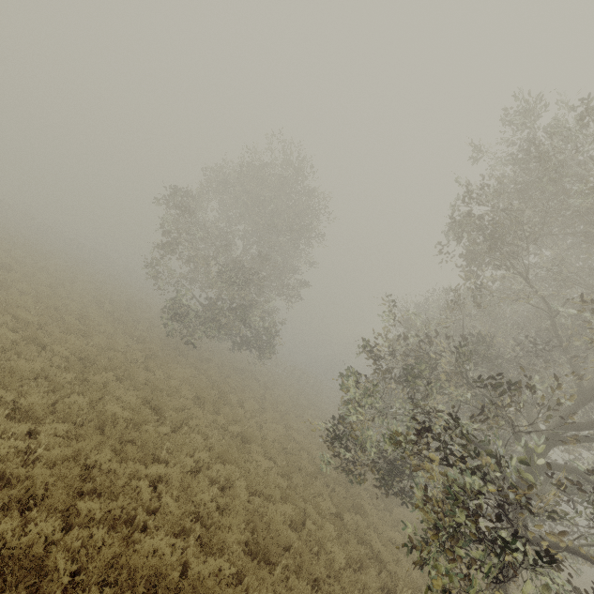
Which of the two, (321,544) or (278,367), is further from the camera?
(278,367)

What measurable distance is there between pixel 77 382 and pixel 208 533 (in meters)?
6.22

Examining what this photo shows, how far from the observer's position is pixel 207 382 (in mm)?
16858

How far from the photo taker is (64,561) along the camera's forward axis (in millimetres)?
4330

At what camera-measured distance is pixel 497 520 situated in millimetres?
4189

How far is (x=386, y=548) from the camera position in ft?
30.1

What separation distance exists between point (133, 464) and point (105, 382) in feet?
14.3

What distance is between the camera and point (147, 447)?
27.0 feet

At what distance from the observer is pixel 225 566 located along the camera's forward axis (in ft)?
18.6

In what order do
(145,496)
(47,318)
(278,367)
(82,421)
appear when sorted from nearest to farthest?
(145,496) → (82,421) → (47,318) → (278,367)

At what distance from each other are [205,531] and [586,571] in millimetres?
30867

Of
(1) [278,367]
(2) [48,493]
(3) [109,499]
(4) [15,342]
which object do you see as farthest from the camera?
(1) [278,367]

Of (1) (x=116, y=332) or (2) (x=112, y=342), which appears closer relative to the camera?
(2) (x=112, y=342)

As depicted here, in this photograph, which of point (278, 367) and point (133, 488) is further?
point (278, 367)

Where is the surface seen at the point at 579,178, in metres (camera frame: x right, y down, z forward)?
(8.29, -3.47, 8.76)

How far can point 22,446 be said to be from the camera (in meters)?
6.03

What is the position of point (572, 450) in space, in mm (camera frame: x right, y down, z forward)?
(9817, 5478, 10669)

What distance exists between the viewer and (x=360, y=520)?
10.6m

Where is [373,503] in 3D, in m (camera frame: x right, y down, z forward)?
(3.31, 8.89, 12.96)

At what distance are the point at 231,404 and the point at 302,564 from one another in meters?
9.30

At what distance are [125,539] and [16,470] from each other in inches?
92.9

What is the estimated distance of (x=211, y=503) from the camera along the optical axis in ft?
24.1
